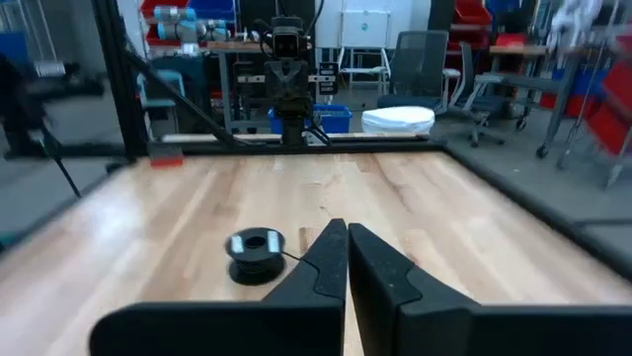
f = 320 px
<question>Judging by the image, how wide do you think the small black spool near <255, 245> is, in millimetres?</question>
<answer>53 millimetres.</answer>
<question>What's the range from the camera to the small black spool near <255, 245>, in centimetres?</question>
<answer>37 centimetres.</answer>
